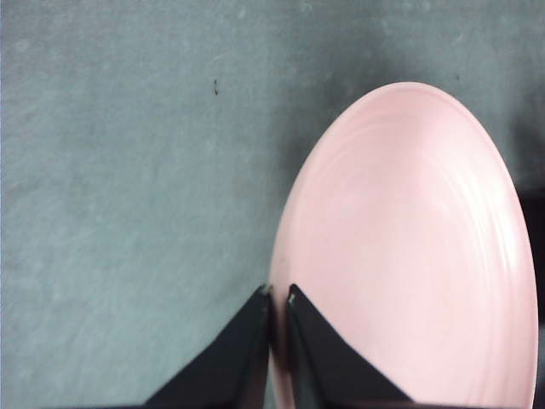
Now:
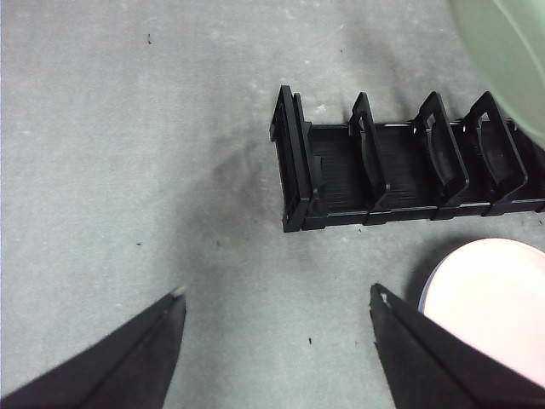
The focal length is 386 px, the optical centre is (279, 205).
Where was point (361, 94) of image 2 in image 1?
hidden
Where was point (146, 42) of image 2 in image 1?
[213, 92]
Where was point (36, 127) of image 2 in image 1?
[108, 212]
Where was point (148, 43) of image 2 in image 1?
[215, 94]
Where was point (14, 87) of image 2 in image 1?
[83, 164]
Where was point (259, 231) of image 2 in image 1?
hidden
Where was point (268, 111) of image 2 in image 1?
hidden
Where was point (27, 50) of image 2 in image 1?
[92, 116]
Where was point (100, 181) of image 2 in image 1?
[173, 275]
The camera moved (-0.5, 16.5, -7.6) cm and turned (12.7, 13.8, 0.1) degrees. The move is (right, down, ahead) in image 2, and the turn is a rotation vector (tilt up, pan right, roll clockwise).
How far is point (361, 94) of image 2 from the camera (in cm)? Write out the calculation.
In image 1: hidden, so can't triangulate
Depth by eye ~ 38.1 cm
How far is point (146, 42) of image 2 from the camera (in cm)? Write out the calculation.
In image 1: (213, 92)
Lens distortion: small
With the camera's turn undone = (213, 92) rotated by (-12.7, -13.8, -0.1) degrees = (116, 176)
Parallax in y = 176 - 42 = 134 px
Pixels from centre = 176 - 205 = -29 px
Depth = (focal length * move down - pixels from centre * move ahead) / parallax = (386 * 16.5 - (-29) * (-7.6)) / 134 = (6369 - 220.4) / 134 = 6148.6 / 134 = 45.9 cm
